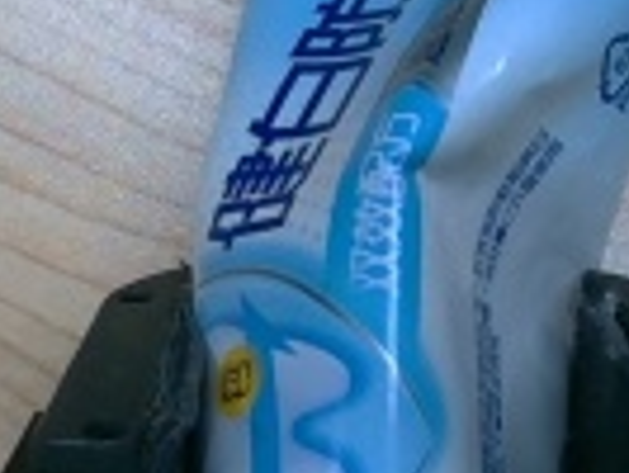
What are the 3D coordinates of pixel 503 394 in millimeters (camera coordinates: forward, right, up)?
(76, 14, -12)

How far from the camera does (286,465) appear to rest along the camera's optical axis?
0.241 ft

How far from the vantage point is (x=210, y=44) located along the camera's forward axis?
12.0 cm

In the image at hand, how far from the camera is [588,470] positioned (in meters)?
0.085

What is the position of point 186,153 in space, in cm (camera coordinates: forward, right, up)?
(11.7, -1.4, 0.9)

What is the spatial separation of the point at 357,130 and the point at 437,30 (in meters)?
0.011

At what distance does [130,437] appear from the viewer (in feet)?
0.218

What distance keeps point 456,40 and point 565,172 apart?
1.4 centimetres

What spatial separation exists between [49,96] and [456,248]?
0.058 meters

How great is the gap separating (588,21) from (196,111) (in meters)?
0.049

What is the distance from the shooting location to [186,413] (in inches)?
2.93

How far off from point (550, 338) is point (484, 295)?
1.4 cm

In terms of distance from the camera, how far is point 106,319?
0.275ft

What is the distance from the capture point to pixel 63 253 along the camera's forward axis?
0.371 feet

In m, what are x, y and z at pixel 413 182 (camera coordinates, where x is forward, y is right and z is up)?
(0.078, 0.007, 0.004)

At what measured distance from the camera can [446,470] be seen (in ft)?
0.241

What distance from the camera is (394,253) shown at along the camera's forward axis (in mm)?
76

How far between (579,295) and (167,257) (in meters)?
0.047
